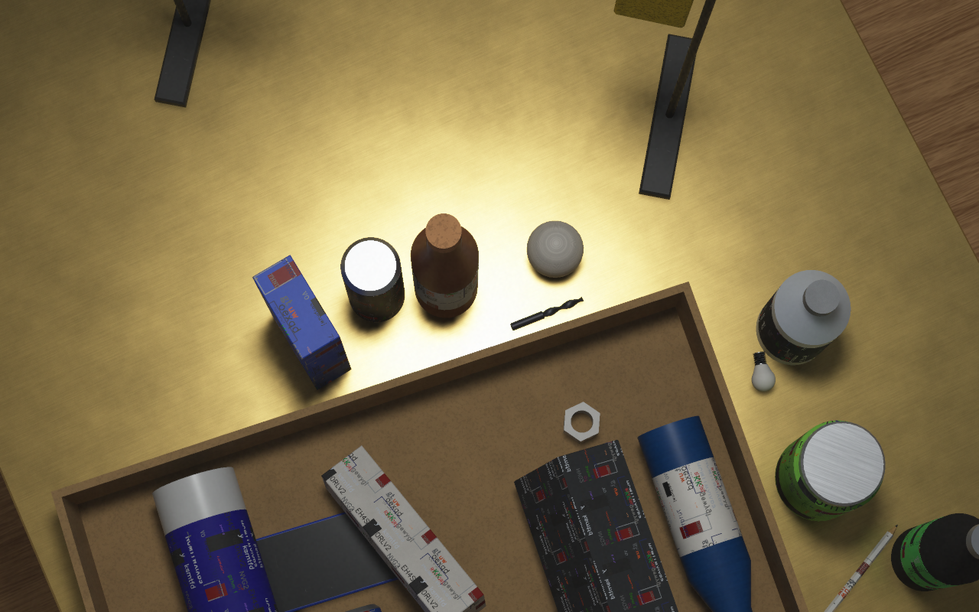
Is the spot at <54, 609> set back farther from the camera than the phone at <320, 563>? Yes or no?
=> Yes.
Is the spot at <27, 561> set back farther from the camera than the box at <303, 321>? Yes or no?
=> Yes.
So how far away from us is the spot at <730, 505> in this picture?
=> About 1.8 m.
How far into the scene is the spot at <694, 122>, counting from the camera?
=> About 1.9 m.
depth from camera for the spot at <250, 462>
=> About 1.8 m.
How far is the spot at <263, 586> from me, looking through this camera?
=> About 1.7 m.
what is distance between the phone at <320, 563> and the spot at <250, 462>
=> About 0.1 m.
